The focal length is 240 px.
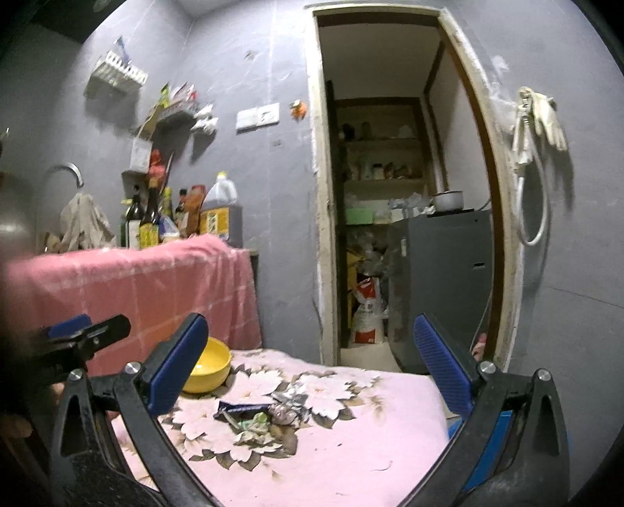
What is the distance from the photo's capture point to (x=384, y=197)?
2019 millimetres

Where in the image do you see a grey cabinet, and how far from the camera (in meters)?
(440,284), 1.023 meters

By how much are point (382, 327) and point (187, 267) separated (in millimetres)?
1522

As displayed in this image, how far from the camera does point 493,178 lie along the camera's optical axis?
0.705 metres

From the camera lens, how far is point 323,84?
820mm

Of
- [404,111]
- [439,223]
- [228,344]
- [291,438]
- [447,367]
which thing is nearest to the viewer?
[447,367]

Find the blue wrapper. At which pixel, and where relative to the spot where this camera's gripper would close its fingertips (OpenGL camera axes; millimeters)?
(244, 408), offset (-91, -192, -147)

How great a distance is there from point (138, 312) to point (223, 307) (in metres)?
0.260

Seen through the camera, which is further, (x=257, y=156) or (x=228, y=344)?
(x=257, y=156)

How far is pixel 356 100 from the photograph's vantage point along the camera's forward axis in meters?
1.936

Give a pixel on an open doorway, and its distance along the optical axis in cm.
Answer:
(390,195), 200.4 cm

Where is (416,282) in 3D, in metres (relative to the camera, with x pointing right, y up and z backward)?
(0.516, -0.165, -1.044)

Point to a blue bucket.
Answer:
[493, 452]

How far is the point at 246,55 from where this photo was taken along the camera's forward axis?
2.665 feet

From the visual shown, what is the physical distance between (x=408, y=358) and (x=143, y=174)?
154.6cm

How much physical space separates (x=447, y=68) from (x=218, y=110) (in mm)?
1497

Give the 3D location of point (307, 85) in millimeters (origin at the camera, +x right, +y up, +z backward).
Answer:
(-2, 621, -768)

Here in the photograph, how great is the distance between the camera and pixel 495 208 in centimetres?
72.5

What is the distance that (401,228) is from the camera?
1.183 m

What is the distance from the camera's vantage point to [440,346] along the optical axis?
0.078 metres

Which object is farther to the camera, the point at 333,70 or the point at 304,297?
the point at 333,70
